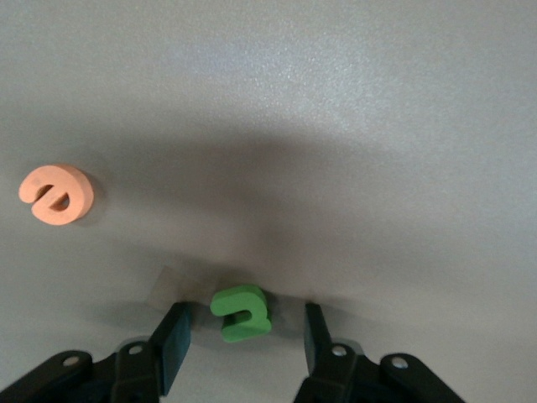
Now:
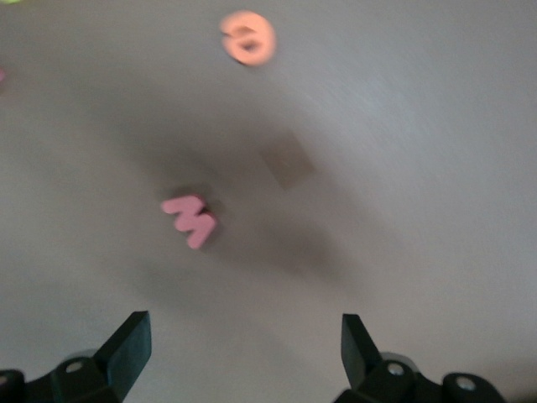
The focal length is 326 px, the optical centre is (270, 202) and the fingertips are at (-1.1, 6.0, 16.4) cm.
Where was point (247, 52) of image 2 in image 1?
[57, 211]
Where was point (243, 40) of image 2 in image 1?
[48, 202]
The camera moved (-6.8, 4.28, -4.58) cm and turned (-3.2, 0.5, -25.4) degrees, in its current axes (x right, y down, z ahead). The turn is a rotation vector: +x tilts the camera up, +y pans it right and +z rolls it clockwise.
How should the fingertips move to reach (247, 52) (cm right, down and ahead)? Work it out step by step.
Match in image 1: (57, 211)
Lens distortion: small
Without the rotation = (57, 211) rotated by (3.2, -0.5, 25.4) degrees = (72, 99)
Parallax in x = 72 - 247 = -175 px
Pixels from centre = 72 - 270 = -198 px
Depth = (focal length * move right - pixels from centre * move ahead) / parallax = (326 * (-6.8) - (-198) * (-4.58)) / (-175) = (-2216.8 - 906.84) / (-175) = -3123.64 / (-175) = 17.8 cm
Right of the camera = (x - centre x) * depth / focal length = (247 - 270) * 17.8 / 326 = -1.3 cm
Down from the camera = (y - centre y) * depth / focal length = (52 - 202) * 17.8 / 326 = -8.2 cm
From the fingertips = (right, down, depth) - fingertips = (-1.3, -8.2, 17.8) - (-1.1, 6.0, 16.4) = (-0.2, -14.2, 1.4) cm
Between the fingers? no
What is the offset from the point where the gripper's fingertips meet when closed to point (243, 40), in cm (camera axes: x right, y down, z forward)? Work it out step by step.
Match in image 1: (48, 202)
Lens distortion: small
Without the rotation = (48, 202) rotated by (3.2, -0.5, 25.4) degrees = (68, 87)
Parallax in x = 68 - 243 = -175 px
Pixels from centre = 68 - 270 = -202 px
Depth = (focal length * move right - pixels from centre * move ahead) / parallax = (326 * (-6.8) - (-202) * (-4.58)) / (-175) = (-2216.8 - 925.16) / (-175) = -3141.96 / (-175) = 18.0 cm
Right of the camera = (x - centre x) * depth / focal length = (243 - 270) * 18.0 / 326 = -1.5 cm
Down from the camera = (y - centre y) * depth / focal length = (40 - 202) * 18.0 / 326 = -8.9 cm
From the fingertips = (right, down, depth) - fingertips = (-1.5, -8.9, 18.0) - (-1.1, 6.0, 16.4) = (-0.4, -14.9, 1.6) cm
Between the fingers? no
